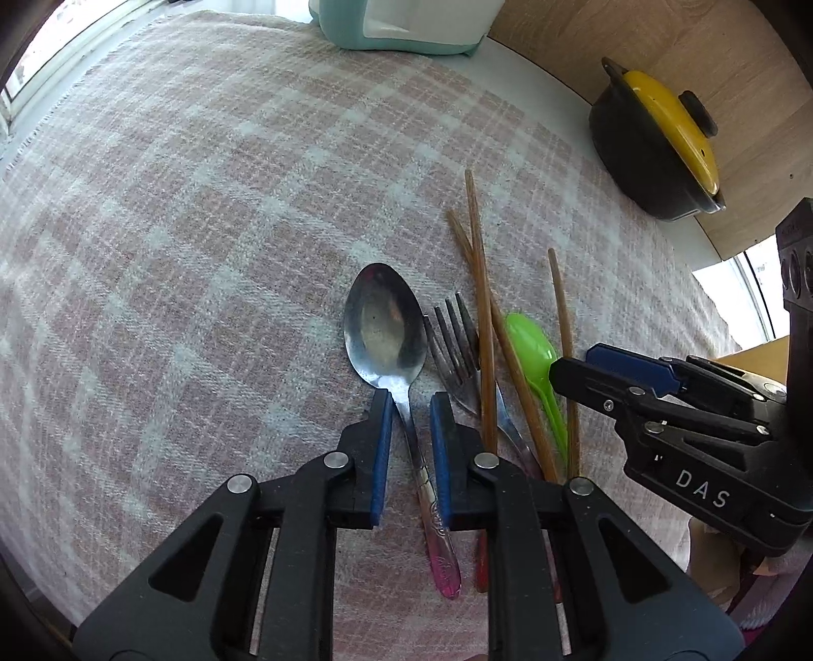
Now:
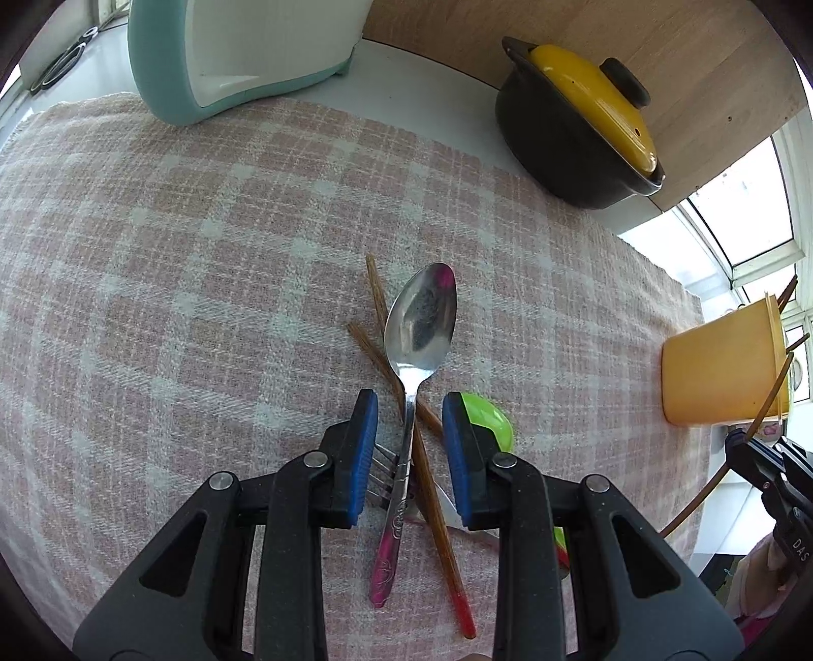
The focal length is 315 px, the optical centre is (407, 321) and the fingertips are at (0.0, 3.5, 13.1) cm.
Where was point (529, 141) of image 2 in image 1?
[614, 145]
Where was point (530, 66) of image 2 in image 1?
[623, 83]
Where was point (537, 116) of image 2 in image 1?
[623, 124]
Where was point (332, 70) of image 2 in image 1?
[462, 48]
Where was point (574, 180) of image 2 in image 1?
[648, 185]
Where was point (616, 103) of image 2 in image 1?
[688, 127]
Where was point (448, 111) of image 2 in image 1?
[550, 108]
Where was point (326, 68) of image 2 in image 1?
[459, 44]
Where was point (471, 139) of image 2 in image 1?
[566, 135]
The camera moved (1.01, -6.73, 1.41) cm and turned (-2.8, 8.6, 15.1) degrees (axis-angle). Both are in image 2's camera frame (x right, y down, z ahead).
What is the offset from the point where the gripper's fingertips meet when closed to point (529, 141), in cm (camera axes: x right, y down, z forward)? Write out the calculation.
Match in image 1: (614, 145)
Lens distortion: too large to triangulate
Depth by eye ≈ 19.8 cm
Right of the camera ≈ 9.3 cm
Down from the camera ≈ -13.7 cm
From the fingertips = (right, down, depth) - fingertips = (9.3, -13.7, 19.8) - (0.0, 3.5, 13.1) = (9.3, -17.2, 6.7) cm
Would the fingertips close on that exact spot? no
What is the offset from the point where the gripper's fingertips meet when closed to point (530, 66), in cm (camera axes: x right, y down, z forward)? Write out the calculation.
Match in image 1: (623, 83)
Lens distortion: too large to triangulate
Depth by eye ≈ 15.0 cm
Right of the camera ≈ 8.5 cm
Down from the camera ≈ -17.6 cm
From the fingertips = (right, down, depth) - fingertips = (8.5, -17.6, 15.0) - (0.0, 3.5, 13.1) = (8.5, -21.1, 1.9) cm
Would the fingertips close on that exact spot? no
